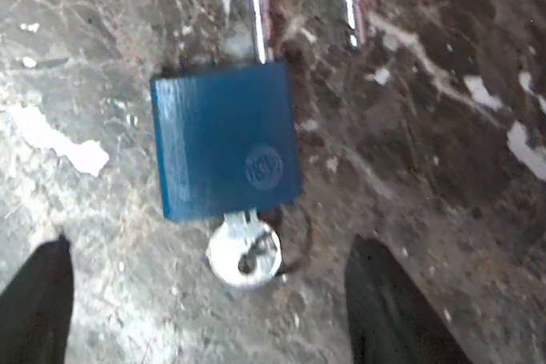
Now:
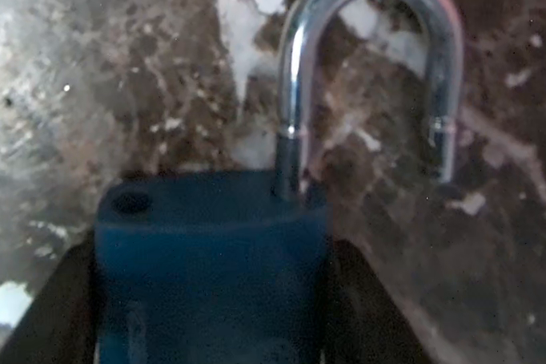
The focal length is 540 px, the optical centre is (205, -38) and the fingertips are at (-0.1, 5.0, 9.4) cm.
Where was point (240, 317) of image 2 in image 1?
[240, 133]
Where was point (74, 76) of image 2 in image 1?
[127, 3]
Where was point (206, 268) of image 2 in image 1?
[207, 97]
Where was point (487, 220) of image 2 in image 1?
[393, 87]
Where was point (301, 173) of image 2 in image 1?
[266, 43]
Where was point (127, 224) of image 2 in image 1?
[168, 80]
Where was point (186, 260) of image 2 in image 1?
[196, 93]
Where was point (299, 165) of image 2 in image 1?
[262, 43]
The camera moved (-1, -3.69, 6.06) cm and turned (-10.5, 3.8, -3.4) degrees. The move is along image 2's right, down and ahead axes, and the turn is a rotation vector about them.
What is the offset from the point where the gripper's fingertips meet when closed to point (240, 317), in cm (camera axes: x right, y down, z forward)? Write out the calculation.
Same point in image 1: (240, 133)
Lens distortion: small
Corrected for the turn = (240, 133) rotated by (10.5, -3.8, 3.4) degrees = (196, 29)
Shift in y = 29 - 317 = -288 px
Pixels from centre = 29 - (-38) = 67 px
Depth = (focal length * move down - pixels from centre * move ahead) / shift = (540 * (-3.69) - 67 * 6.06) / (-288) = (-1992.6 - 406.02) / (-288) = -2398.62 / (-288) = 8.3 cm
Right of the camera: about 0.5 cm
Down from the camera: about 5.1 cm
From the fingertips = (right, down, depth) - fingertips = (0.5, 5.1, 8.3) - (-0.1, 5.0, 9.4) = (0.6, 0.1, -1.1) cm
Would the fingertips close on that exact spot? yes
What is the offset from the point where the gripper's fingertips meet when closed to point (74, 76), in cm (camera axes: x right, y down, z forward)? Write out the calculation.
Same point in image 1: (127, 3)
Lens distortion: small
Corrected for the turn = (127, 3) rotated by (10.5, -3.8, 3.4) degrees = (90, -102)
Shift in y = -102 - 76 = -178 px
Pixels from centre = -102 - (-38) = -64 px
Depth = (focal length * move down - pixels from centre * move ahead) / shift = (540 * (-3.69) - (-64) * 6.06) / (-178) = (-1992.6 - (-387.84)) / (-178) = -1604.76 / (-178) = 9.0 cm
Right of the camera = (x - centre x) * depth / focal length = (74 - 205) * 9.0 / 540 = -2.2 cm
Down from the camera = (y - centre y) * depth / focal length = (76 - (-38)) * 9.0 / 540 = 1.9 cm
From the fingertips = (right, down, depth) - fingertips = (-2.2, 1.9, 9.0) - (-0.1, 5.0, 9.4) = (-2.1, -3.1, -0.4) cm
Would the fingertips close on that exact spot? no
